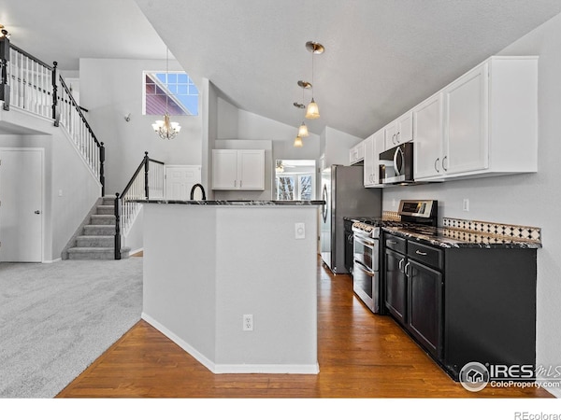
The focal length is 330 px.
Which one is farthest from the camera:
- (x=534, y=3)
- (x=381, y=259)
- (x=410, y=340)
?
(x=381, y=259)

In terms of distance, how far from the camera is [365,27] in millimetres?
3078

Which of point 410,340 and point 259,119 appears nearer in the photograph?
point 410,340

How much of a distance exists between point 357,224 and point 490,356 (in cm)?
225

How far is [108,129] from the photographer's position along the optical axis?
8606 millimetres

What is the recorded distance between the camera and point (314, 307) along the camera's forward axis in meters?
2.45

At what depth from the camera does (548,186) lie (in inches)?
86.8

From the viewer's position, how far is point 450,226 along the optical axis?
3462mm

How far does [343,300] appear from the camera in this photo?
417 centimetres

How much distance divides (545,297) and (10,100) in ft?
24.0

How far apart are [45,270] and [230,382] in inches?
194

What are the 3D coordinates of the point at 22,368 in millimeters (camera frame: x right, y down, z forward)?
(-1885, 1160, 2416)

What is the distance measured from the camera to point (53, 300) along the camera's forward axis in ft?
13.1

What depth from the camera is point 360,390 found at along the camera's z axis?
221cm

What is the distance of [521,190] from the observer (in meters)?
2.44

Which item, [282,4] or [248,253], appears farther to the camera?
[282,4]

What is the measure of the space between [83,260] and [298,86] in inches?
203

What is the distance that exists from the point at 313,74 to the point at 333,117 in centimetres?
153

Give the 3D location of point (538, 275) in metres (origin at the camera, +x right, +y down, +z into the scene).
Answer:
(1.75, 0.45, 2.30)

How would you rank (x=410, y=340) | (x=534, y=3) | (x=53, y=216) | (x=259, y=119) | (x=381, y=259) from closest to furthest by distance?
(x=534, y=3) < (x=410, y=340) < (x=381, y=259) < (x=53, y=216) < (x=259, y=119)

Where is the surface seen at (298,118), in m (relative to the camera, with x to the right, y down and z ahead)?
(0.38, -1.91, 6.96)

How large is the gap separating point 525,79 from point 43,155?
727 cm
